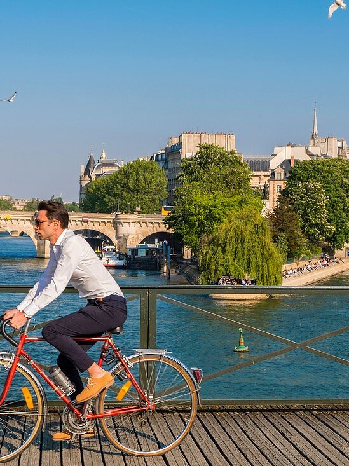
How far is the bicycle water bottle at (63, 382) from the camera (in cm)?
483.6
